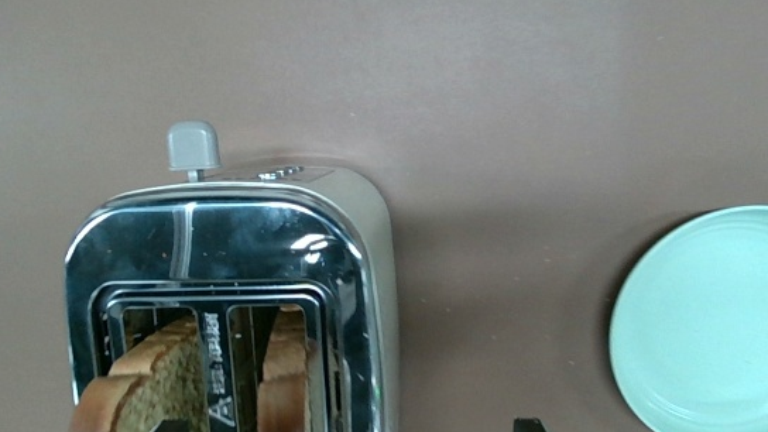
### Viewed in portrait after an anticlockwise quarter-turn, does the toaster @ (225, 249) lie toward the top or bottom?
Bottom

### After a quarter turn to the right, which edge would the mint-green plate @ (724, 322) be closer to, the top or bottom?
Bottom

